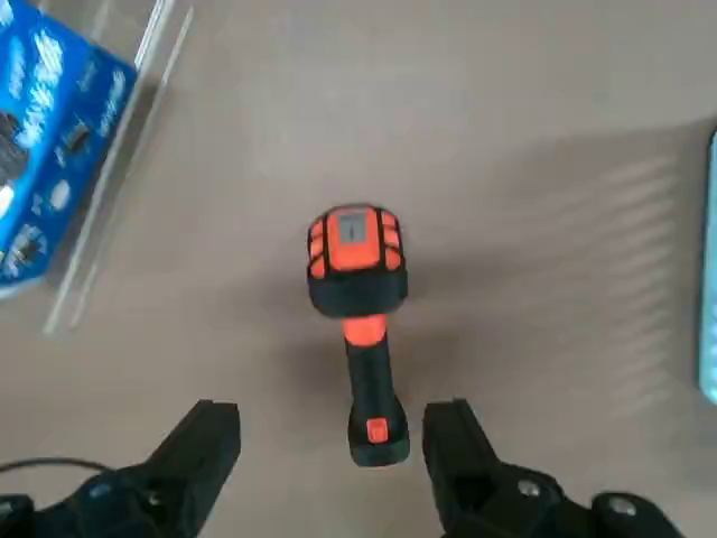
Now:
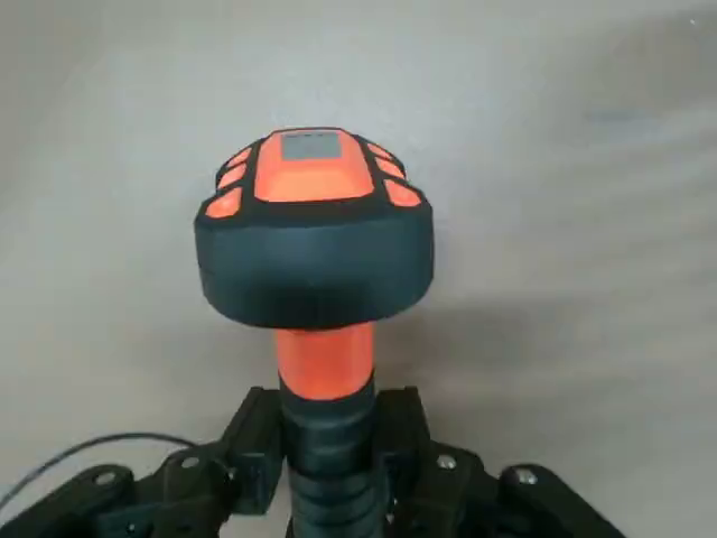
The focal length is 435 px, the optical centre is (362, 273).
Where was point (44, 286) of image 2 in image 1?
[216, 283]
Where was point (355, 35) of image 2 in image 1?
[391, 145]
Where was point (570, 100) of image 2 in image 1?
[508, 182]
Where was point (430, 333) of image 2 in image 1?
[430, 307]
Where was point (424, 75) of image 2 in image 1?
[428, 168]
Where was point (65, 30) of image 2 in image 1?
[228, 142]
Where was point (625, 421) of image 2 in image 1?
[533, 353]
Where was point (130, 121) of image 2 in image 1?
[265, 192]
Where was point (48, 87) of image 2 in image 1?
[219, 174]
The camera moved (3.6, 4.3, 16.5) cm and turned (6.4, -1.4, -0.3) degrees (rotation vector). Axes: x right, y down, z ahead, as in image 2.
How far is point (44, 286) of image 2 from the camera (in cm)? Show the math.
In image 1: (216, 283)
Lens distortion: small
Corrected for the turn = (216, 283) rotated by (-6.4, 1.4, 0.3) degrees = (226, 331)
Shift in x = 226 - 44 = 182 px
Pixels from centre = 226 - 362 = -136 px
Depth = (focal length · move right - pixels from centre · move ahead) / shift = (435 · 3.6 - (-136) · 16.5) / 182 = (1566 - (-2244)) / 182 = 3810 / 182 = 20.9 cm
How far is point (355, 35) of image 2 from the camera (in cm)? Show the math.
In image 1: (391, 145)
Lens distortion: small
Corrected for the turn = (391, 145) rotated by (-6.4, 1.4, 0.3) degrees = (401, 196)
Shift in y = 196 - 35 = 161 px
Pixels from centre = 196 - 273 = -77 px
Depth = (focal length · move down - pixels from centre · move ahead) / shift = (435 · 4.3 - (-77) · 16.5) / 161 = (1870.5 - (-1270.5)) / 161 = 3141 / 161 = 19.5 cm
